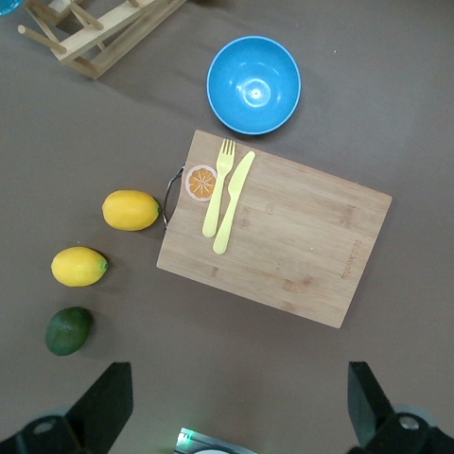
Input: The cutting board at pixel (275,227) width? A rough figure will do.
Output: About 33 cm
